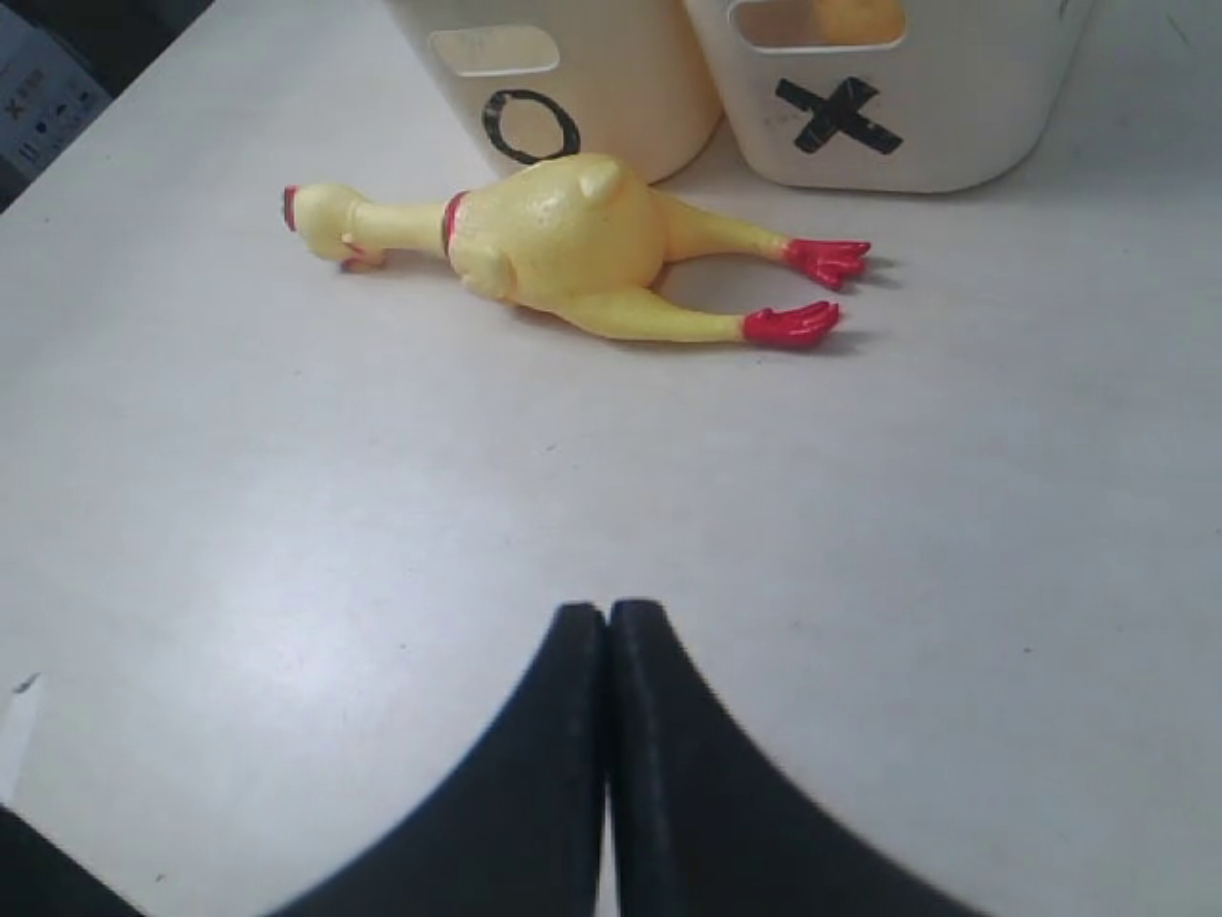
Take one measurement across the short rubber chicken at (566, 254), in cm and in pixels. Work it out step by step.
Real span: about 8.1 cm
Edge pixels: (551, 313), (593, 156)
Apparent span = sqrt((593 - 551)^2 + (313 - 156)^2) = 163 px
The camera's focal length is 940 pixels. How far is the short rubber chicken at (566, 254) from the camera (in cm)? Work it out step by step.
Distance = focal length * real span / apparent span = 940 * 8.1 / 163 = 46.7 cm
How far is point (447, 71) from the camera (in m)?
0.528
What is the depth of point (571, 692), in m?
0.092
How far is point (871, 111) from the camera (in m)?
0.437
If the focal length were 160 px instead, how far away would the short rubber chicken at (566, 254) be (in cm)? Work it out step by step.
Distance = focal length * real span / apparent span = 160 * 8.1 / 163 = 8.0 cm
